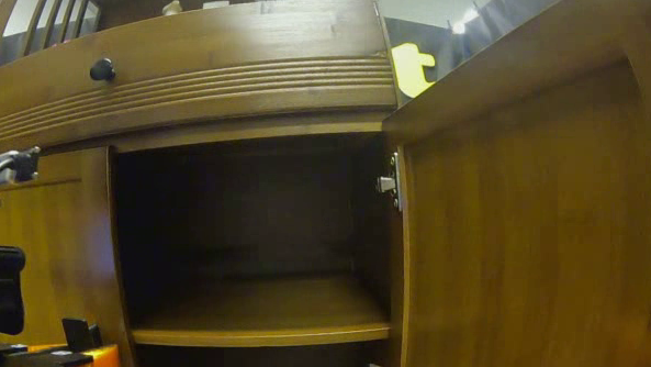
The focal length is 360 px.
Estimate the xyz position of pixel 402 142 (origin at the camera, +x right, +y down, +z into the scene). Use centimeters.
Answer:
(6.6, -4.0, 29.5)

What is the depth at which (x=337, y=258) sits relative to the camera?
2.244ft

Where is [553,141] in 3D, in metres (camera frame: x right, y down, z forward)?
(0.098, -0.024, 0.128)

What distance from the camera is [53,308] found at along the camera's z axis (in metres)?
0.27

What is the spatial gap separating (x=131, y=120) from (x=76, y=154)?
73mm

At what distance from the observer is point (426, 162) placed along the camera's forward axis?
263 millimetres

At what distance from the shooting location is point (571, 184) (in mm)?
118

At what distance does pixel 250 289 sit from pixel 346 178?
1.016ft

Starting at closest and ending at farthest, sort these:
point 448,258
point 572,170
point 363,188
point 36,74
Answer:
point 572,170
point 448,258
point 36,74
point 363,188

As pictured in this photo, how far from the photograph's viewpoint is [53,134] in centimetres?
28.9

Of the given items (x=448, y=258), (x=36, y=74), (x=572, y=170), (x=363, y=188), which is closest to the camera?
(x=572, y=170)

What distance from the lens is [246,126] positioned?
313mm

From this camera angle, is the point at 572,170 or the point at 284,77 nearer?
the point at 572,170

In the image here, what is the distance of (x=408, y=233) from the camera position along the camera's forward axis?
0.994ft

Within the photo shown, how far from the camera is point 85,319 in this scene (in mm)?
277

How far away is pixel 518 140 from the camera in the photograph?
153 mm

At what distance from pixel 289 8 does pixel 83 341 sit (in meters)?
0.43

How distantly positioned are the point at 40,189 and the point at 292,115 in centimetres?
27.8

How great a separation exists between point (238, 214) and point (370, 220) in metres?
0.29

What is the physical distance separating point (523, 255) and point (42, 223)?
413mm

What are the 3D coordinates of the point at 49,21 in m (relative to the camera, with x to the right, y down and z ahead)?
(-0.523, -0.401, 0.474)

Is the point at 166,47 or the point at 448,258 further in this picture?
the point at 166,47

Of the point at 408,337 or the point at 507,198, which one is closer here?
the point at 507,198
